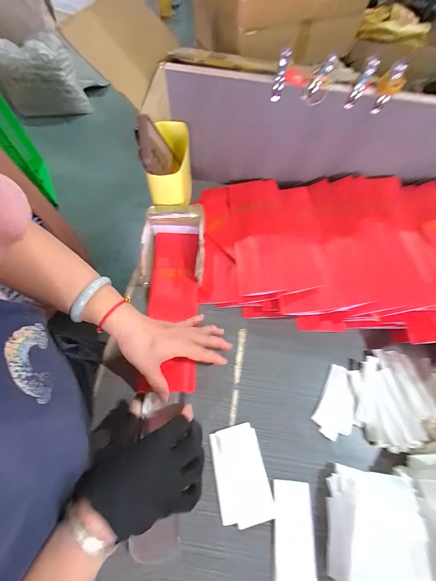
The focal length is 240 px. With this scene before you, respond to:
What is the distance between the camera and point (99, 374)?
0.360 meters

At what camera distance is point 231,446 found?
1.065ft

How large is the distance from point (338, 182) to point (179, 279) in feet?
1.198

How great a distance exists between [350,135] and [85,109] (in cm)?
214.3

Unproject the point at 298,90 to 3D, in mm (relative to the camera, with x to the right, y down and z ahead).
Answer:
(127, -315, 383)

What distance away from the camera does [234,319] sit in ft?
1.335

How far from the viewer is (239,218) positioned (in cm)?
47.4

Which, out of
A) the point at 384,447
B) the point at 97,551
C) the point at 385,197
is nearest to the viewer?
the point at 97,551

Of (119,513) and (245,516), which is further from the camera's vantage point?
(245,516)

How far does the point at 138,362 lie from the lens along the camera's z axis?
309 millimetres

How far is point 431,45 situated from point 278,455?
1.986 meters

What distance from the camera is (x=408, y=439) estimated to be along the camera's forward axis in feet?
1.045

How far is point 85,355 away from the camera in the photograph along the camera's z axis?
0.390 meters

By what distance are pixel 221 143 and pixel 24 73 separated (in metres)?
1.988

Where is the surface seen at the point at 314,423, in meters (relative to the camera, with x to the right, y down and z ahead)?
(0.136, 0.187, 0.342)

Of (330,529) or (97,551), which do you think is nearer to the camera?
(97,551)

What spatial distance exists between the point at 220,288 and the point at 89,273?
0.203 m

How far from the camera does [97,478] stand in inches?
9.66

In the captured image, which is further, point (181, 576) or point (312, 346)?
point (312, 346)

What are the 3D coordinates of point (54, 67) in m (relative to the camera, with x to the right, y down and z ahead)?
(-1.123, -1.525, 1.664)

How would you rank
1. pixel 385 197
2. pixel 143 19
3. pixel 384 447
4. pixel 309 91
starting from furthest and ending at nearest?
pixel 143 19 > pixel 385 197 > pixel 309 91 > pixel 384 447

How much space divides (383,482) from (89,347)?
453 millimetres

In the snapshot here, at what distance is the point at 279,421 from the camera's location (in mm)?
342
